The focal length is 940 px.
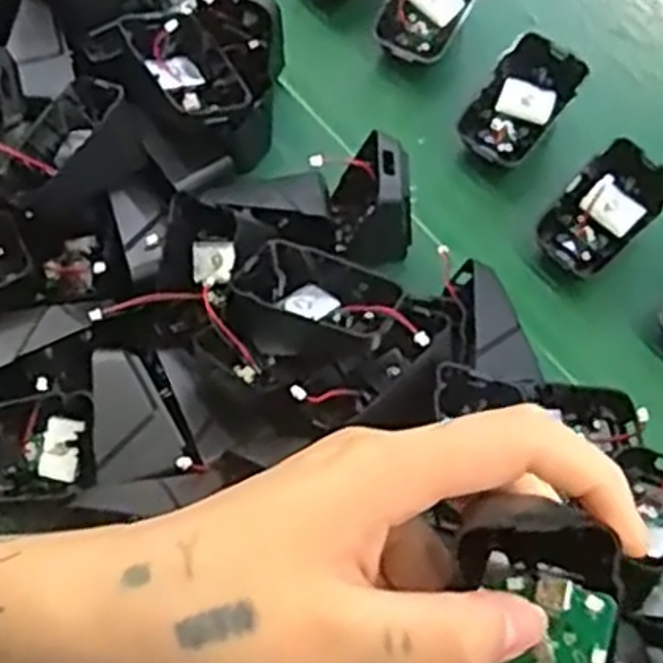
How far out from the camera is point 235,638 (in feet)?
0.761

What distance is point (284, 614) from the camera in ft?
0.761

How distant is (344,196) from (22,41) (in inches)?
7.12

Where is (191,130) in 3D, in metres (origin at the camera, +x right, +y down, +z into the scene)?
(-0.067, -0.097, 0.457)

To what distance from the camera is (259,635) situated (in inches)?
9.12

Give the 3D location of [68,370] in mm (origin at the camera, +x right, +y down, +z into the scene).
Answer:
(-123, 18, 444)

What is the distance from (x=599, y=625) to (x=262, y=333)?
220 millimetres

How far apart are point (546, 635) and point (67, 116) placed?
331 millimetres

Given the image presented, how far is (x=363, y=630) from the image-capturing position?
0.754 ft

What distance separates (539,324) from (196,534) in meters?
0.305

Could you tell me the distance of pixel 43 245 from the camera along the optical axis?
17.91 inches

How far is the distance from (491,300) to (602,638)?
21.8 cm

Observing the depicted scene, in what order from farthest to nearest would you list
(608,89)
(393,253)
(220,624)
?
(608,89) > (393,253) > (220,624)

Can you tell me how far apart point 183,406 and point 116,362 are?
0.115 feet

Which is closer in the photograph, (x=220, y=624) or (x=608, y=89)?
(x=220, y=624)

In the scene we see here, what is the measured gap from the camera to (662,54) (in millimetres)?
556

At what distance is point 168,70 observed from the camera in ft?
1.539

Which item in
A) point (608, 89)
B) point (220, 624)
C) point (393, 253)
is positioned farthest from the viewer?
point (608, 89)

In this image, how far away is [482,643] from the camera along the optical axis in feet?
0.771

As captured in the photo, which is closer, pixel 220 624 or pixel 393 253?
pixel 220 624

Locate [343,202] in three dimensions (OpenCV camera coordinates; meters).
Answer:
(0.006, -0.066, 0.490)

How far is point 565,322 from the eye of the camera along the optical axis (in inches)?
19.78
